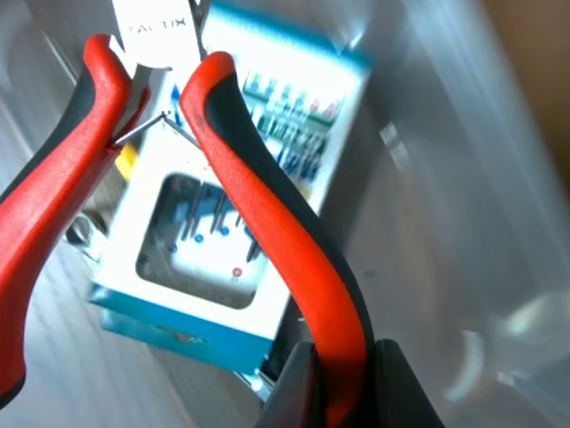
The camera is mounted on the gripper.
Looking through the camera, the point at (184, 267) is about 176mm away.
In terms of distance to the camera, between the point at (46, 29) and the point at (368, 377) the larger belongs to the point at (46, 29).
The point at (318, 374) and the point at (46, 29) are 209mm apart.
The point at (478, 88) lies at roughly 210mm from the camera.
